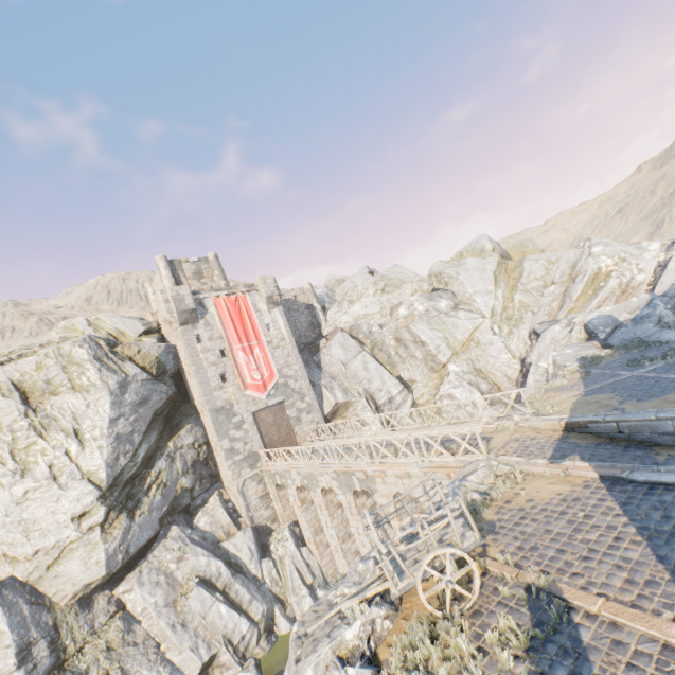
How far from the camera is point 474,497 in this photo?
31.8 feet

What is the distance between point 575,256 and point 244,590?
1351 inches

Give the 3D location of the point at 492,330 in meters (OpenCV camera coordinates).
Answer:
(13.69, -0.64, 30.01)

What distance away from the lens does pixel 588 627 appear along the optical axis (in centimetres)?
517

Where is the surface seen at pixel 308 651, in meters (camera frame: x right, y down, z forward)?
(-0.52, 5.70, 6.17)

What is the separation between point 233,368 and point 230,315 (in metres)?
4.31

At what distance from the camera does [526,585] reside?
6321mm

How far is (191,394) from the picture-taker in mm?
26269

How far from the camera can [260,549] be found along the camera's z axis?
22772 mm

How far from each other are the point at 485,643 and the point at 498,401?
25241 mm

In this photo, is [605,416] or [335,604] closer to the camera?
[335,604]

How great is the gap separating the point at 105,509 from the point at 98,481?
5.11 feet

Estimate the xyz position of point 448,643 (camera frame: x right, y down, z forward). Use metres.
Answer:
(1.90, 5.22, 5.78)

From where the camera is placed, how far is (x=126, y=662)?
1653cm

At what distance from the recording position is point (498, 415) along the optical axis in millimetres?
15440

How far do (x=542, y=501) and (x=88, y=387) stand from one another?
2420 centimetres

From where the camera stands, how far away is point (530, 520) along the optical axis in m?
8.08

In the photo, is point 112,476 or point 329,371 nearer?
point 112,476

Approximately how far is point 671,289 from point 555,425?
707 inches

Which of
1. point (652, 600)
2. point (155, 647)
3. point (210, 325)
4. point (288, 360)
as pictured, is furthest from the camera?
point (288, 360)

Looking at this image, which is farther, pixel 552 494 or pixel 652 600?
pixel 552 494

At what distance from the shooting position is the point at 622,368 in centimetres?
1658

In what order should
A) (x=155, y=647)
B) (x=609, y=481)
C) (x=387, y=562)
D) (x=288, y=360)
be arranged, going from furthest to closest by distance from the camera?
1. (x=288, y=360)
2. (x=155, y=647)
3. (x=609, y=481)
4. (x=387, y=562)
